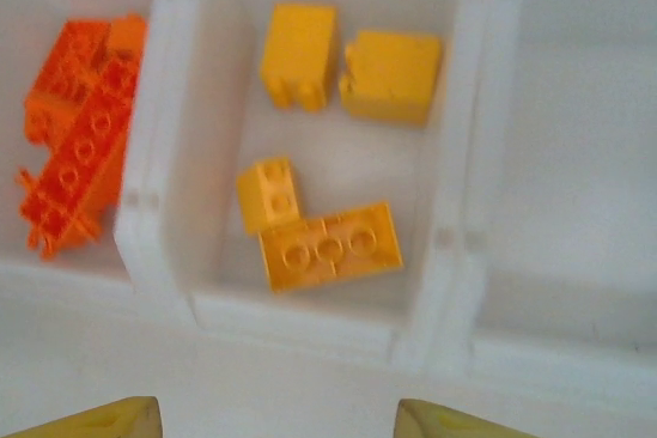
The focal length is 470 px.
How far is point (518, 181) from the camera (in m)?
0.229
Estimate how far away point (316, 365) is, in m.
0.247
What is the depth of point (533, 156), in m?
0.228
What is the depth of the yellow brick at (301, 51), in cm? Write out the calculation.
Real size: about 4.7 cm
Edges: (292, 103), (309, 5)
Size in pixels = sqrt((309 - 292)^2 + (103 - 5)^2) = 99 px
Depth = focal length * real size / size in pixels = 470 * 4.7 / 99 = 22.3 cm
